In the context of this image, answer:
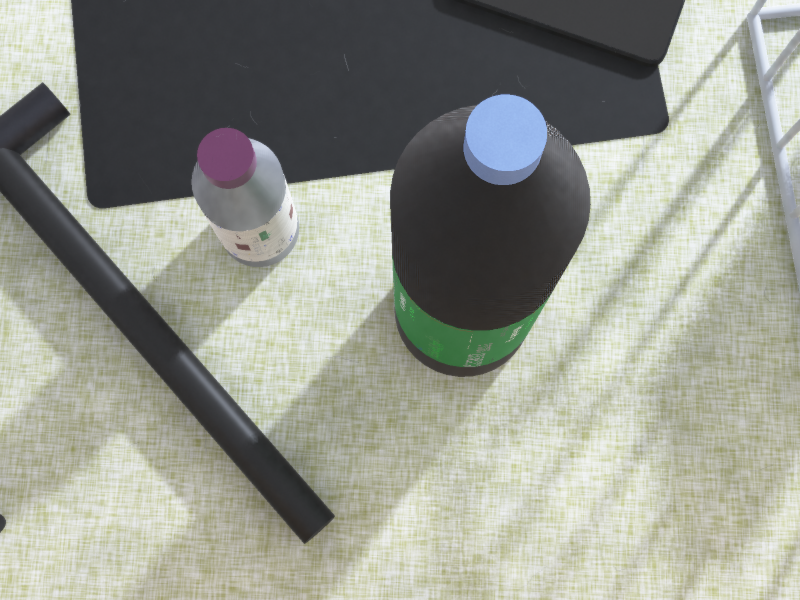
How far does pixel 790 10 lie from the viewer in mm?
741

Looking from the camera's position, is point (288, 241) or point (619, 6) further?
point (619, 6)

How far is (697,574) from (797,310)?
181 millimetres

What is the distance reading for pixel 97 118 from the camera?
2.409 ft

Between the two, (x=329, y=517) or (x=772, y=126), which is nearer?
(x=329, y=517)

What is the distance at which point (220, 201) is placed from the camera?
0.604m

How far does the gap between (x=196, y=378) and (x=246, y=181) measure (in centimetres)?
14.5

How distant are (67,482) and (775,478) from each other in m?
0.442

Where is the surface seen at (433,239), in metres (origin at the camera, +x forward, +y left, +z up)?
(0.457, -0.014, 0.025)

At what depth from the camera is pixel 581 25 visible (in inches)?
29.08

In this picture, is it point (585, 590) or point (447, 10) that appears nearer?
point (585, 590)

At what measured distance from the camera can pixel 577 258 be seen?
2.339 ft

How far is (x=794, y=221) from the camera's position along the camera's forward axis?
0.708 m

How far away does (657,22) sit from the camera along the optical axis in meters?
0.739

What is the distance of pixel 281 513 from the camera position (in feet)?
2.161

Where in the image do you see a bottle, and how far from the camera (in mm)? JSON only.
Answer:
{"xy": [482, 232], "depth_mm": 440}

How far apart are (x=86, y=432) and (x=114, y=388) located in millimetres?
32

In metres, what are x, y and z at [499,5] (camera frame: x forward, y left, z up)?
(0.742, -0.068, 0.200)
